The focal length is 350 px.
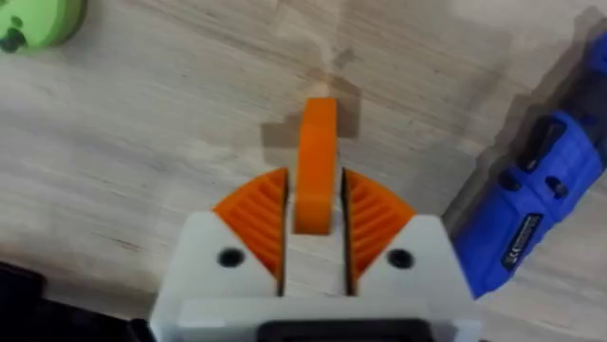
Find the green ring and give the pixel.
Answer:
(39,22)

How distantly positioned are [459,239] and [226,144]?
0.195m

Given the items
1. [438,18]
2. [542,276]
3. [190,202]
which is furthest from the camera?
[542,276]

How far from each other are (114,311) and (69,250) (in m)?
0.086

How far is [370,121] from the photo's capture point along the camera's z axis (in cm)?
24.6

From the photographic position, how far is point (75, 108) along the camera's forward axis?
246 millimetres

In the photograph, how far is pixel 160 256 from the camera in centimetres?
31.7

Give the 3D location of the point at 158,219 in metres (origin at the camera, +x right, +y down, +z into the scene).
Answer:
(-0.127, 0.046, 0.295)

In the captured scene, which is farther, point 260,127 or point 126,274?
point 126,274

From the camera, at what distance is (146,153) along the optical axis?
0.263 m

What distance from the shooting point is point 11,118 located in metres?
0.250

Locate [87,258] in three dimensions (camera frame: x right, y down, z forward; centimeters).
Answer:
(-20.4, 8.6, 32.1)

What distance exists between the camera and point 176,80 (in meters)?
0.233

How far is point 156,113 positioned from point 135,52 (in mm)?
42

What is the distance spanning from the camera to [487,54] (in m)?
0.221

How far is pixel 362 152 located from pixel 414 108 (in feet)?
0.157

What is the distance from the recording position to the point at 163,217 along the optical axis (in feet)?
0.964

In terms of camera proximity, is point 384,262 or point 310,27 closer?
point 384,262
